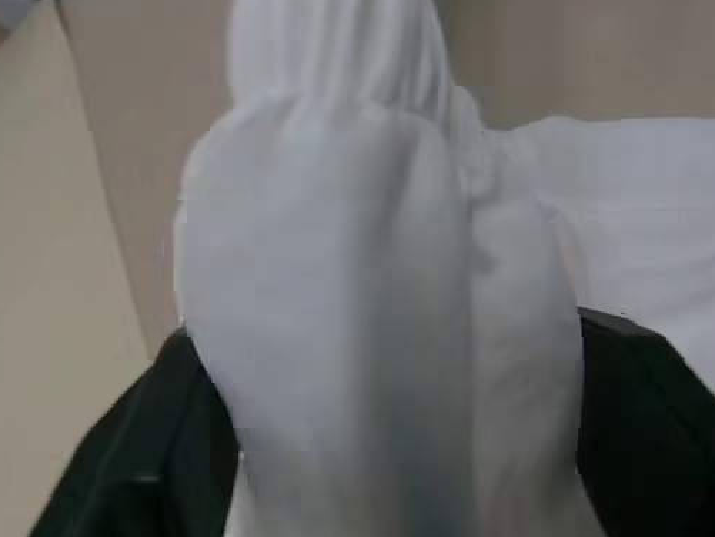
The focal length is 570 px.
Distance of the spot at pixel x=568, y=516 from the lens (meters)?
0.079 meters.
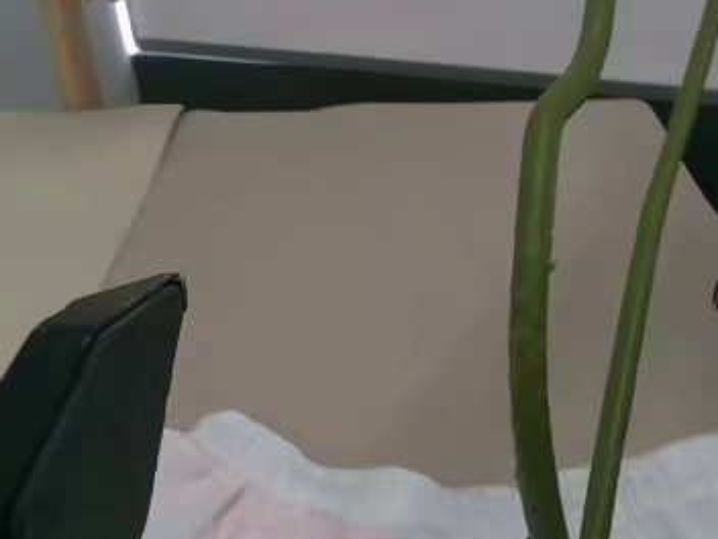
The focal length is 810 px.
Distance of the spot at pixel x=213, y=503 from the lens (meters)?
0.339 meters.
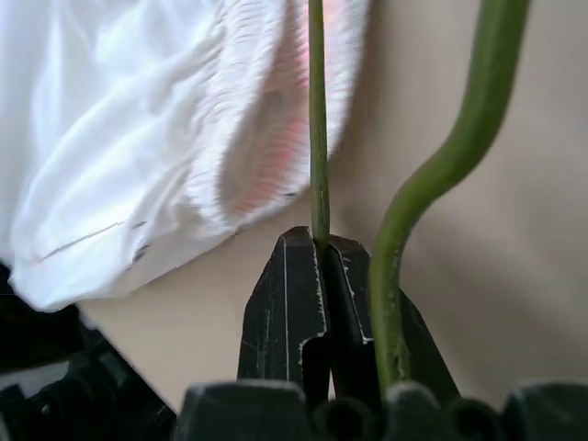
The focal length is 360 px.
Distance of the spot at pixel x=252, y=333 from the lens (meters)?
0.062 meters.
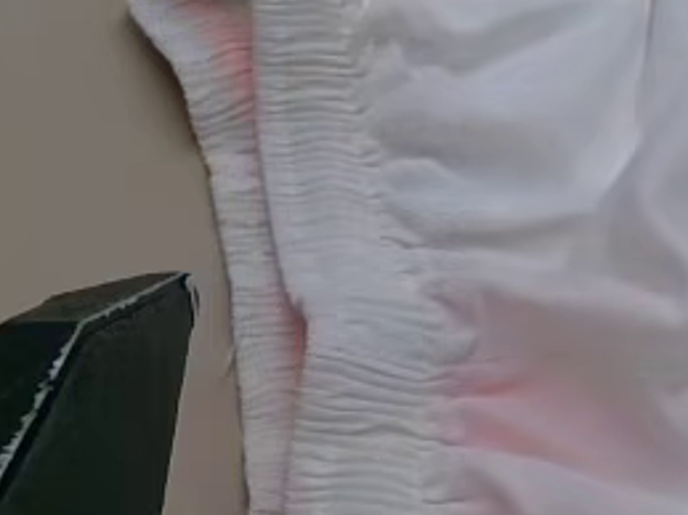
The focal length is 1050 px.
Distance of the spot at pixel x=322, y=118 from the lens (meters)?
0.229 meters.
